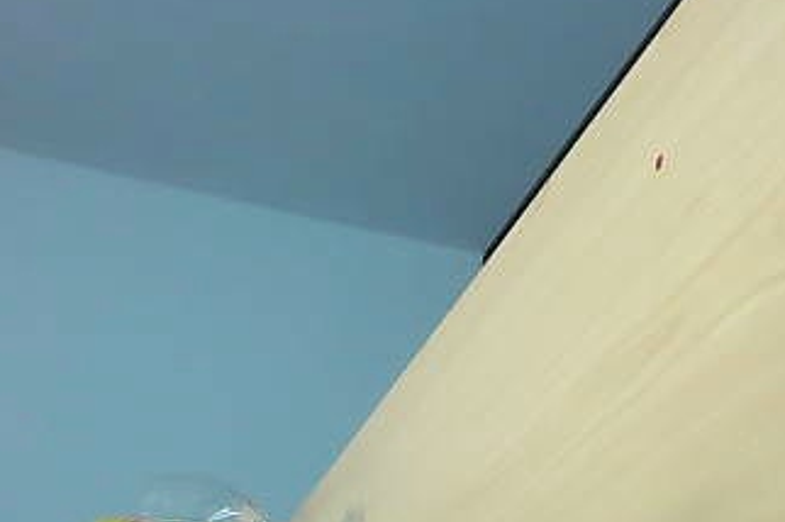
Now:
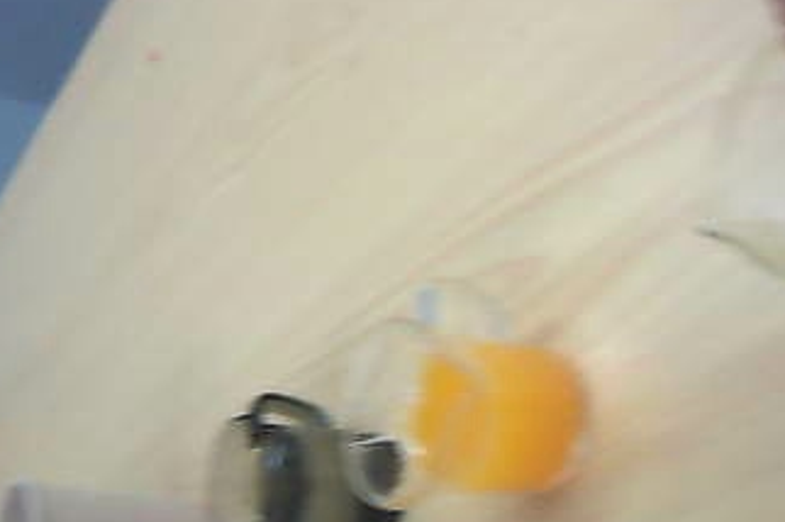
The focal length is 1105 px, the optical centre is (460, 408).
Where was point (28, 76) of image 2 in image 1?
[413, 210]
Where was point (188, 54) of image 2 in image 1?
[717, 152]
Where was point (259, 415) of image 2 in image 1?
out of view
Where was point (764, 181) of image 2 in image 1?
out of view
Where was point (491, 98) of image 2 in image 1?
out of view
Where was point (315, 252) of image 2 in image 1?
out of view
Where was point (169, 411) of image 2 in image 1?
out of view
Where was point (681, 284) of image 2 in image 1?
out of view
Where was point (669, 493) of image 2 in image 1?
out of view
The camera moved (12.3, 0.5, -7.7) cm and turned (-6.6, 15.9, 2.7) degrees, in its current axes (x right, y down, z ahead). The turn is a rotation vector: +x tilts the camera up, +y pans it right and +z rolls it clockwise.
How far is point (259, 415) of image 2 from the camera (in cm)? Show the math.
In image 1: out of view, so can't triangulate
Estimated depth ≈ 45.1 cm
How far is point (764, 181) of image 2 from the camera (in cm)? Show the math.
In image 1: out of view, so can't triangulate
Estimated depth ≈ 31.4 cm
